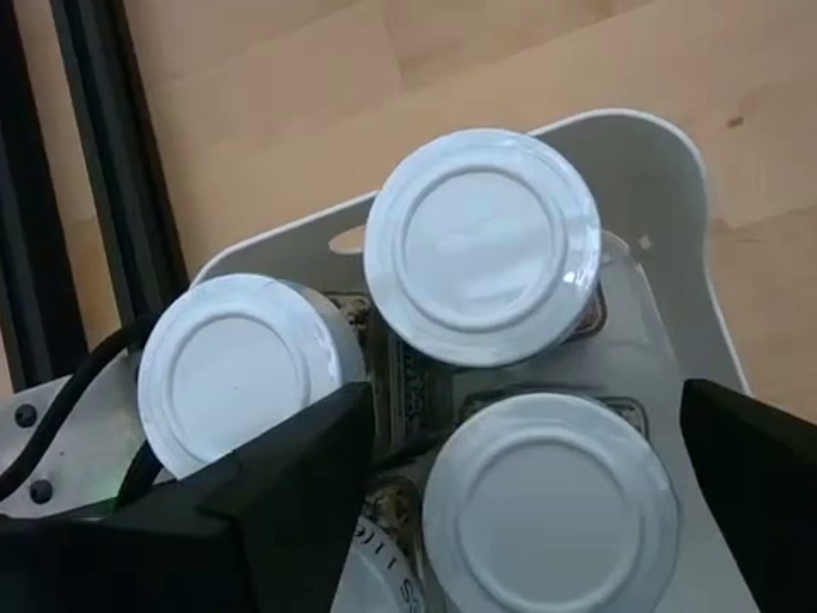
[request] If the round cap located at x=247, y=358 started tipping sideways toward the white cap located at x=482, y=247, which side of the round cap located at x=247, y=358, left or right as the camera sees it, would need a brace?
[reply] right
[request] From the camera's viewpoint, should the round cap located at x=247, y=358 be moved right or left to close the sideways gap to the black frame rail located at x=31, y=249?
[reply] left
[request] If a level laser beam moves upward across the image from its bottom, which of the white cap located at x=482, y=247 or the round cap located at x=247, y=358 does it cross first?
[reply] the round cap
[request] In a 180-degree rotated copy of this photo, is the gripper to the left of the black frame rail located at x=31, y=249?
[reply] yes
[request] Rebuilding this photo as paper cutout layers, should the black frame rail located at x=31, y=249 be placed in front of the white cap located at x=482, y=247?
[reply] no
